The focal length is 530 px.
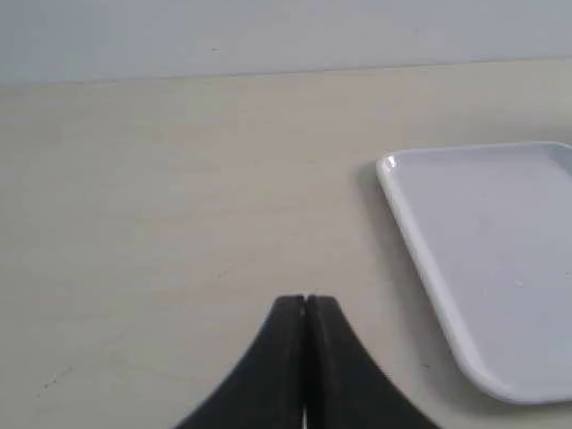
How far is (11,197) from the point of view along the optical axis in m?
0.466

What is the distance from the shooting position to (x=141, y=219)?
1.389ft

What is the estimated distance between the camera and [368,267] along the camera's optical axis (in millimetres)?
358

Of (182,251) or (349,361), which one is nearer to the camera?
(349,361)

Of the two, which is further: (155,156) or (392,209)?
(155,156)

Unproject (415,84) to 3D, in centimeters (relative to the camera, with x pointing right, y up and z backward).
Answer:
(14.1, 14.1, -56.9)

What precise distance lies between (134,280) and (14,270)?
9.2 cm

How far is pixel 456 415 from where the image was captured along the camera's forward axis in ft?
0.879

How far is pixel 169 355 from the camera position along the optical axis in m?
0.317

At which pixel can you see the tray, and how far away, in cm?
[522, 262], 35.6 cm

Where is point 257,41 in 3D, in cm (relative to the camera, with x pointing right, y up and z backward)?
(-3.1, 19.3, -58.7)

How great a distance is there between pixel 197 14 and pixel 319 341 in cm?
54.0

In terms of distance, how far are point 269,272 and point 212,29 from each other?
0.333m

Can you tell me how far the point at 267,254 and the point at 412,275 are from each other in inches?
3.97

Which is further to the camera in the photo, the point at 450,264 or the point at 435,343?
the point at 450,264

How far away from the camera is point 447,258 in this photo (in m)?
0.365

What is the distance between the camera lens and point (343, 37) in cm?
58.2

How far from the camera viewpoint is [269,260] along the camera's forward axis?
0.372 meters
